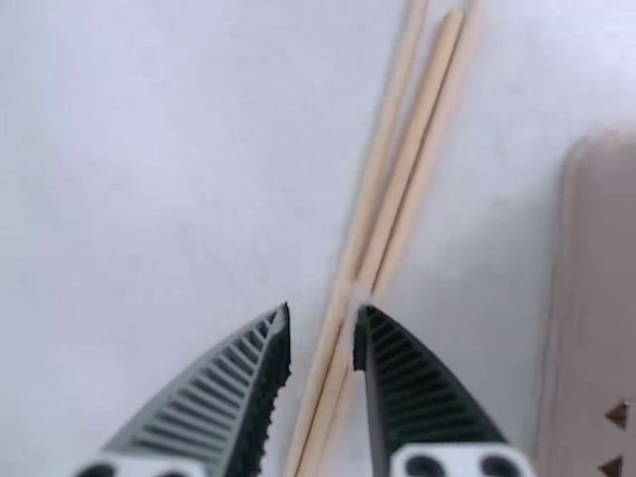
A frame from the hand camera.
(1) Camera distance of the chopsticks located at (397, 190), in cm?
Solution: Around 15.5 cm.
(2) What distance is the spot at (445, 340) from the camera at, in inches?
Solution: Around 6.2 in.
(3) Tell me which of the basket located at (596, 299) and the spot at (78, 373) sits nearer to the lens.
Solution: The basket located at (596, 299).
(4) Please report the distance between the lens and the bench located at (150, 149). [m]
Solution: Around 0.158 m.
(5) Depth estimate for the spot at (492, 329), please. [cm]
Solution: Around 15.6 cm.
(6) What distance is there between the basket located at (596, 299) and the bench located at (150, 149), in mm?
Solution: Around 153 mm.
